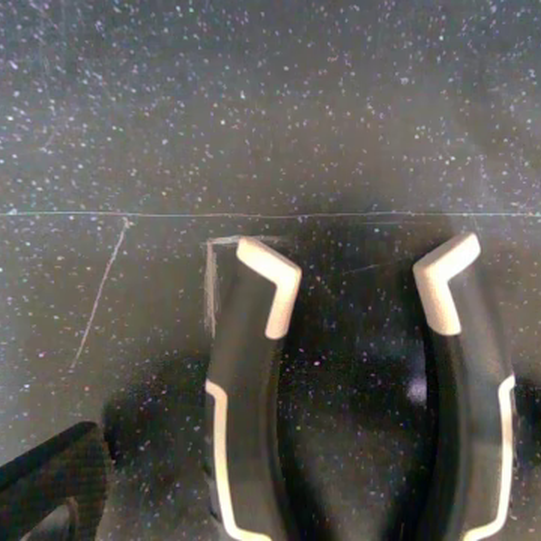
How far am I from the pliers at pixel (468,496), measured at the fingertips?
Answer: The pliers at pixel (468,496) is 2.6 centimeters away.
